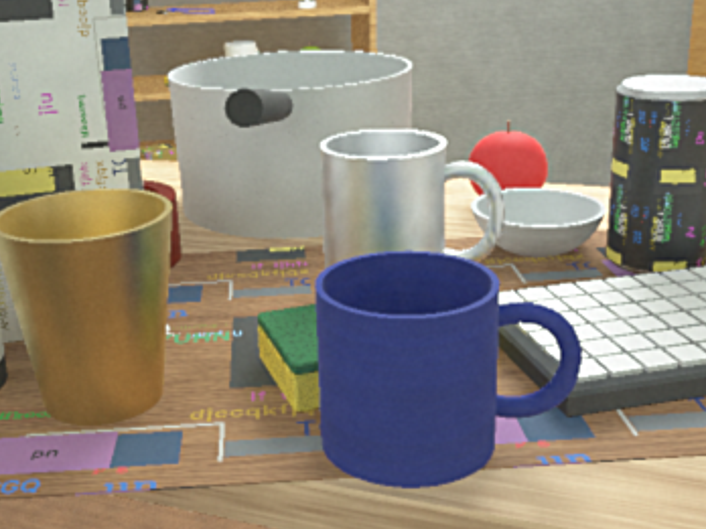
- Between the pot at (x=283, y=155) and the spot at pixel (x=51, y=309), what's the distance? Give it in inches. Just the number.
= 11.9
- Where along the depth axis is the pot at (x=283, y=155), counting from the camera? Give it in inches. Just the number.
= 27.9
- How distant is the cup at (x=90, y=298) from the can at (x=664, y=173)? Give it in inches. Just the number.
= 14.5
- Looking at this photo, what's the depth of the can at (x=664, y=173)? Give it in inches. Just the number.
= 24.1
